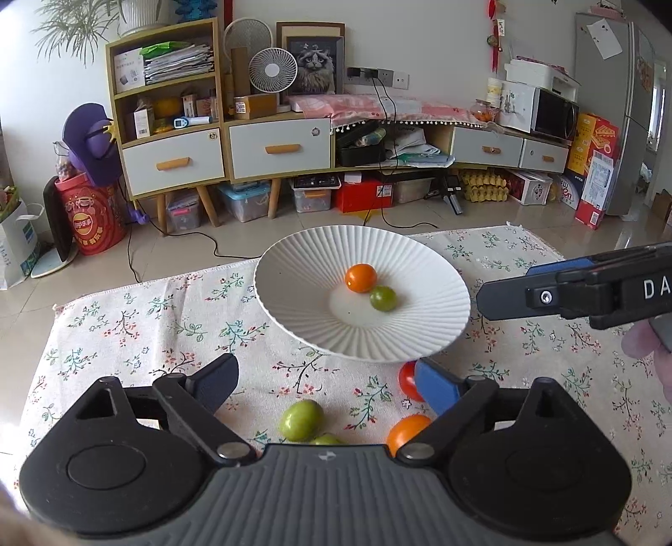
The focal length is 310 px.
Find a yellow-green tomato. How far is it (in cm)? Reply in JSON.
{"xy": [327, 437], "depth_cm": 19.3}
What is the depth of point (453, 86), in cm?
122.2
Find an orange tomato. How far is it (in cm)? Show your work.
Location: (360, 277)
Edges: (344, 278), (376, 278)
Size in pixels = 376 - 344 = 32 px
True size ≈ 3.4 cm
Distance from the camera = focal length * true size / size in pixels = 310 * 3.4 / 32 = 32.9 cm
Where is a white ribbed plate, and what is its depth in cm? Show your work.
Location: (302, 290)
Edges: (255, 272), (469, 314)
Size in pixels = sqrt((469 - 255)^2 + (314 - 272)^2) = 218 px
True size ≈ 20.1 cm
Distance from the camera = focal length * true size / size in pixels = 310 * 20.1 / 218 = 28.6 cm
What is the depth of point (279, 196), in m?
1.215
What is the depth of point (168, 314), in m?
0.309
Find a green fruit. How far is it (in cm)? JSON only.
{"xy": [302, 419], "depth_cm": 20.4}
